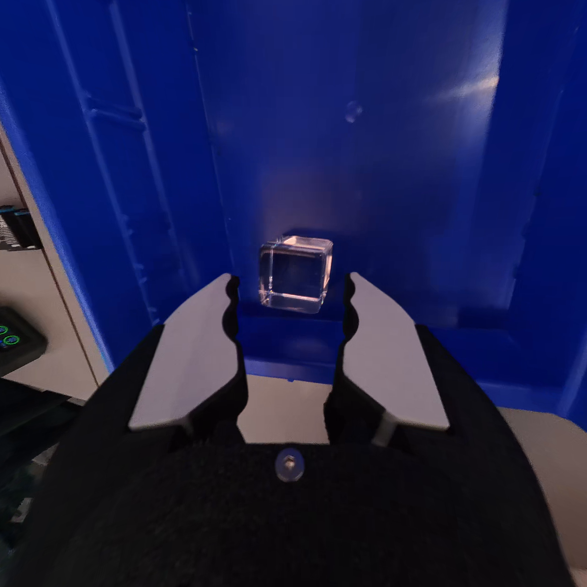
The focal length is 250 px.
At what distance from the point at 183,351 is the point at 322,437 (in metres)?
0.210

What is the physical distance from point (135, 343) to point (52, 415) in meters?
0.869

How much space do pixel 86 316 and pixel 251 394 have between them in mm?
173

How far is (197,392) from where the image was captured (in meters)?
0.067

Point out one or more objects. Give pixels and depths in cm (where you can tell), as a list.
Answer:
- clear cube (295, 274)
- blue plastic bin (365, 133): 13.9 cm

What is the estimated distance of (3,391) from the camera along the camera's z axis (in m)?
0.563

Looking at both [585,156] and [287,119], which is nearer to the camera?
[585,156]

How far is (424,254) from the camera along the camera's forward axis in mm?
152

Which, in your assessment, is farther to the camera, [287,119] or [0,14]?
[287,119]

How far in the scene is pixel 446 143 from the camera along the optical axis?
0.427ft

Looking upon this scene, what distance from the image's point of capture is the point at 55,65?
0.293 ft

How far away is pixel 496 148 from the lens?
0.410 ft

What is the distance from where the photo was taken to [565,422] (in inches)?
6.58

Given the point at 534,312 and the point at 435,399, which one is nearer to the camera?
the point at 435,399

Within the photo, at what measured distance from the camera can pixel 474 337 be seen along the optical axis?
0.152m

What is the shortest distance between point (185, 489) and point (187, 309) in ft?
0.209

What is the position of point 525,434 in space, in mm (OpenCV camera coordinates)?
(168, 102, 178)

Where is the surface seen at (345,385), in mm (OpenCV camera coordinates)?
(15, 26, 70)
